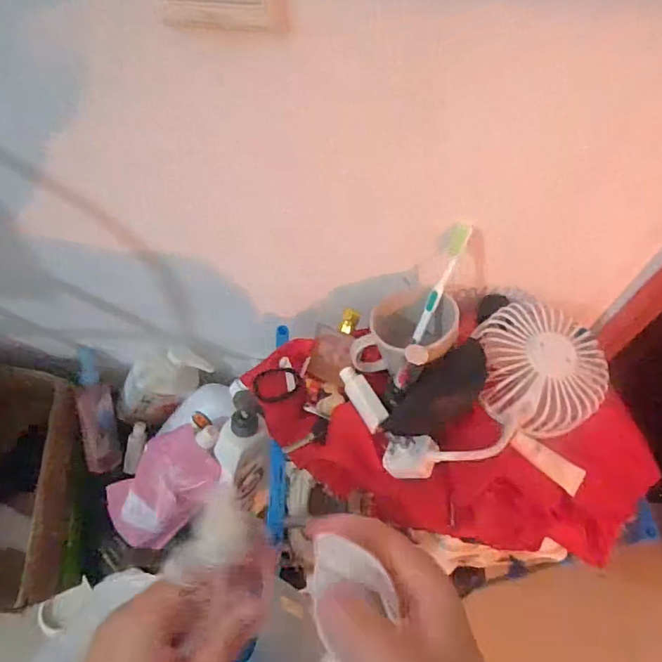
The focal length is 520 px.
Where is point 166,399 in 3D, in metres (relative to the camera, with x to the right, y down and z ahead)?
(-0.244, 0.102, 0.773)

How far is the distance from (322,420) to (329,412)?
20mm

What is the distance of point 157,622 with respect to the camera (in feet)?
0.985

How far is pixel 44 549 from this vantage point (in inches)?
28.79

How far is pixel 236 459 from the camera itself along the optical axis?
0.685 m

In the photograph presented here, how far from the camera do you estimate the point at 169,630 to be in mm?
302

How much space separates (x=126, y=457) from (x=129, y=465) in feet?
0.047

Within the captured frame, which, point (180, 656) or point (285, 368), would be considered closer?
point (180, 656)

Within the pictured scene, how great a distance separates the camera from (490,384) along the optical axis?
54.8 centimetres

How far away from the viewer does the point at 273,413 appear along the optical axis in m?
0.586

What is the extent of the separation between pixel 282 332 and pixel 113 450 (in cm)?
38.0

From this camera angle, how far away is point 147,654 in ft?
0.967

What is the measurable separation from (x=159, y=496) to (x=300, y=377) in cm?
30.4

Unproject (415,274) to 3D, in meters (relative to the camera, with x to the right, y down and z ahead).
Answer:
(0.099, -0.066, 0.609)

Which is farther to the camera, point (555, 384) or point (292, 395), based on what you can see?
point (292, 395)

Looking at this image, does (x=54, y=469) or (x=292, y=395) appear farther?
(x=54, y=469)

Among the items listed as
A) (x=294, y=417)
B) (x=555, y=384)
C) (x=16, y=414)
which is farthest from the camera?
(x=16, y=414)

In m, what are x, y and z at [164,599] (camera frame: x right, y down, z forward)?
(-0.098, 0.157, 0.305)

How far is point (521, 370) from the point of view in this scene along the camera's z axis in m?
0.541

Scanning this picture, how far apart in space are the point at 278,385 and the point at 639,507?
40.6 centimetres

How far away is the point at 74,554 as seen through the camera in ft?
2.514

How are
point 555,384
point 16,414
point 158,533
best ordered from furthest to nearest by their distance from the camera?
point 16,414
point 158,533
point 555,384
